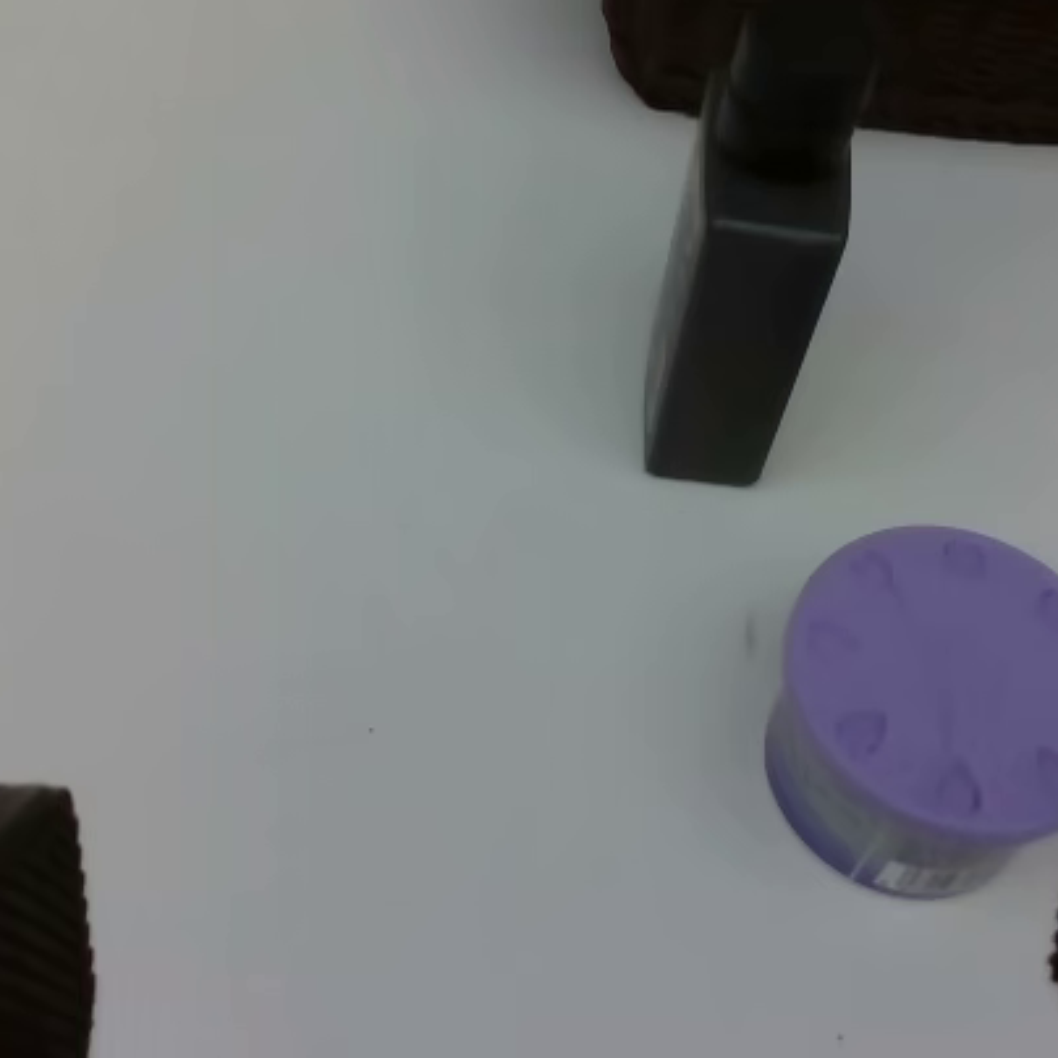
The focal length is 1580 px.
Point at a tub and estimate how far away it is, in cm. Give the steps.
Pixel: (957, 703)
Edge pixels: (813, 848), (1051, 569)
Size in pixels = √((1051 − 813)² + (848 − 569)²) = 367 px
True size ≈ 8.5 cm
Distance = focal length × true size ÷ size in pixels = 1580 × 8.5 ÷ 367 = 36.6 cm
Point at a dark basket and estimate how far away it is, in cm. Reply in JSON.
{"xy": [936, 40], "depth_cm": 48.4}
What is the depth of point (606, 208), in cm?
50.6
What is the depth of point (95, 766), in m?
0.38
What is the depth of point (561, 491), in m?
0.44
